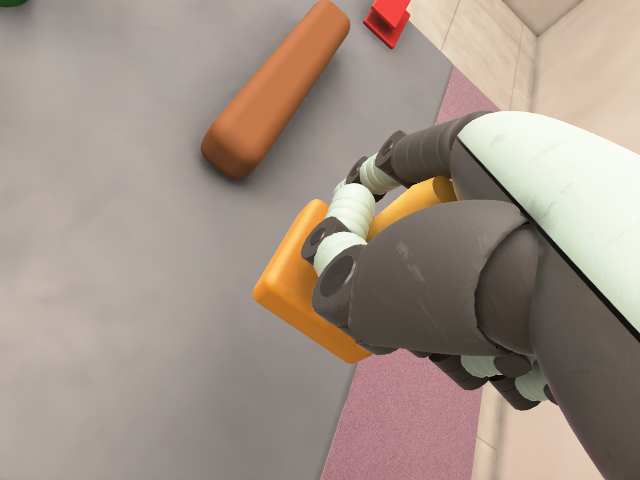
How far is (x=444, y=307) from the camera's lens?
80mm

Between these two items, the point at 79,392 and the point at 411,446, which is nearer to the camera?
the point at 79,392

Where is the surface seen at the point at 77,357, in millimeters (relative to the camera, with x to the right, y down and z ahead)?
(-121, 59, 231)

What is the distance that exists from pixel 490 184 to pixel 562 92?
2.75 meters

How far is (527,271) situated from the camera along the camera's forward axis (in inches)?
2.79

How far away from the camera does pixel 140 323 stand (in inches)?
10.01

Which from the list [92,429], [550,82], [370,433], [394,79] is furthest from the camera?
[550,82]

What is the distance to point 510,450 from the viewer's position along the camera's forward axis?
137.1cm

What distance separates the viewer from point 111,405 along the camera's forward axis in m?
0.23

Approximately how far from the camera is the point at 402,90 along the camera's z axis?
50.1 centimetres

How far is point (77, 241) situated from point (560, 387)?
254 mm

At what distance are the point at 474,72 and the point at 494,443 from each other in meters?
1.81

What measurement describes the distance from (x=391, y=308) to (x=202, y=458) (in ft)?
0.66

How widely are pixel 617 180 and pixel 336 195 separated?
100 millimetres

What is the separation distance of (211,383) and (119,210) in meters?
0.12

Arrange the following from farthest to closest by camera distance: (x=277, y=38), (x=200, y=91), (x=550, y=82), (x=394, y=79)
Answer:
1. (x=550, y=82)
2. (x=394, y=79)
3. (x=277, y=38)
4. (x=200, y=91)

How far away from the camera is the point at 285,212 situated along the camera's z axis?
1.124ft

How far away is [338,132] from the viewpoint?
16.26 inches

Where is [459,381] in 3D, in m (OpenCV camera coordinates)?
(0.040, 0.041, 0.134)

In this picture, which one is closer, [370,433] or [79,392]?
[79,392]

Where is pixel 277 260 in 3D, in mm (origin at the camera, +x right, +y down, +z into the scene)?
(-15, 7, 168)

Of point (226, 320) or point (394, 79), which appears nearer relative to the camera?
point (226, 320)

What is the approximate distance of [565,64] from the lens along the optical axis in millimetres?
2593
